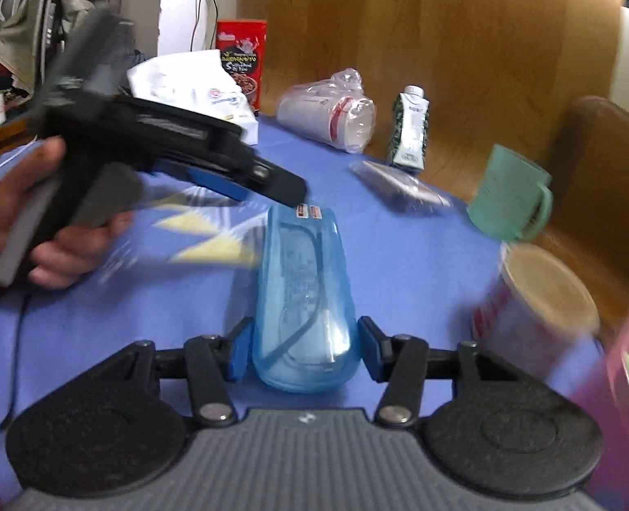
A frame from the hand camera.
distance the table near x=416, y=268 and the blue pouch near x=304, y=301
11.7 centimetres

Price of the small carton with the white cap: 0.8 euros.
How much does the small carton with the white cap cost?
The small carton with the white cap costs 0.8 euros.

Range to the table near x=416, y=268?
21.3 centimetres

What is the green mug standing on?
The table with the blue cloth

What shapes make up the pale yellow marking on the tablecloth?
Triangles

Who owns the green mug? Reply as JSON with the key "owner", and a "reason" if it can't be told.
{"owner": null, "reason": "The photo doesn't show who owns the mug."}

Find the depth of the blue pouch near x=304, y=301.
12.8 centimetres

